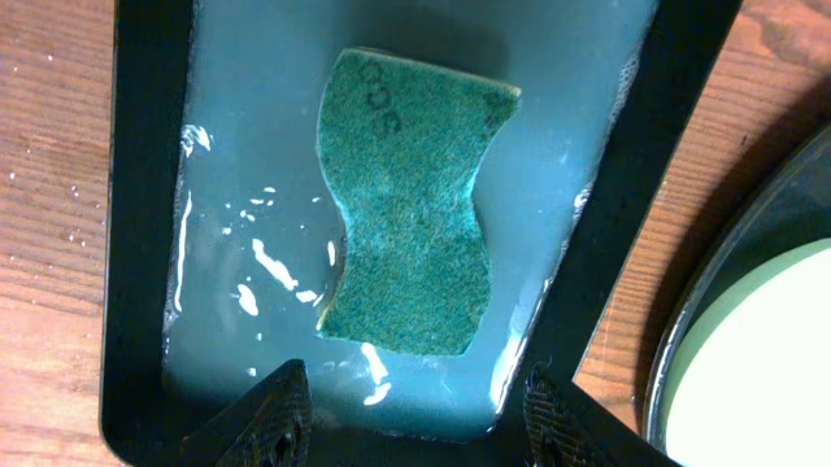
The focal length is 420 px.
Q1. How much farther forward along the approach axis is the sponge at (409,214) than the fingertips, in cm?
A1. ~8.7 cm

